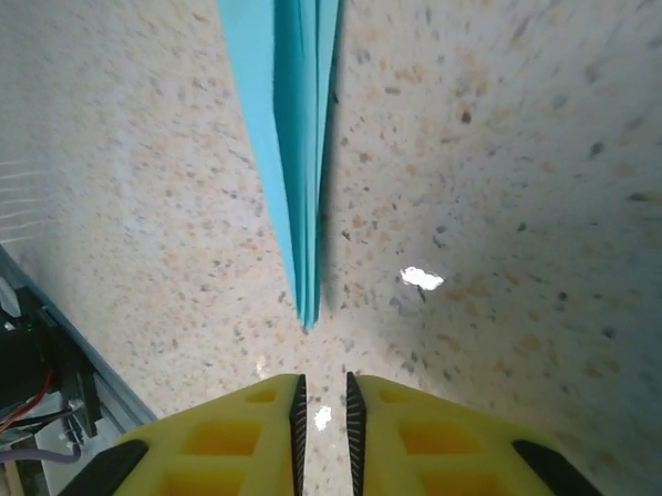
<question>Horizontal and vertical move so the jaws point at the paper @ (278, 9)?</question>
<answer>You'd go 11 mm left and 75 mm up.</answer>
<question>how far in front of the tool tip is the paper, along the approach</question>
<answer>The paper is 44 mm ahead.</answer>
